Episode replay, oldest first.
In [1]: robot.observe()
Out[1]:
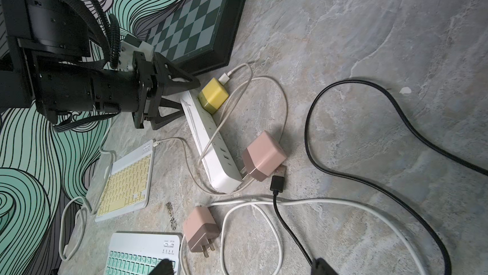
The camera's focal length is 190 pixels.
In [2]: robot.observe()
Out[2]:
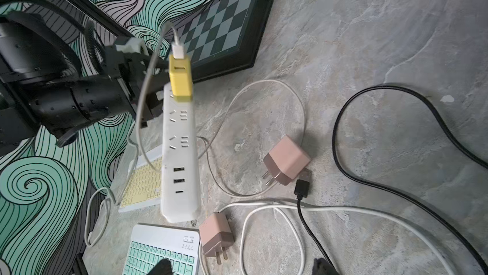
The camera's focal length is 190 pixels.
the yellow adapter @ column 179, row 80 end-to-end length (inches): 2.2
